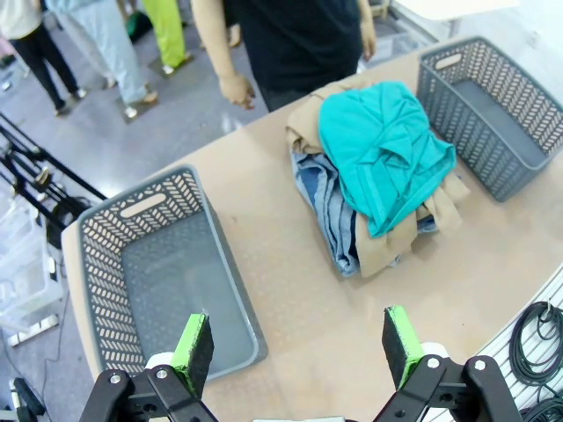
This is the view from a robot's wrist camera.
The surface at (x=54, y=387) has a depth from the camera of 1236 millimetres.
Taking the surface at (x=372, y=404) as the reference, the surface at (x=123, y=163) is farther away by 1460 millimetres.
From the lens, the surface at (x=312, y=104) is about 474 millimetres away.
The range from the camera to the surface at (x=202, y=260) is 522 millimetres.
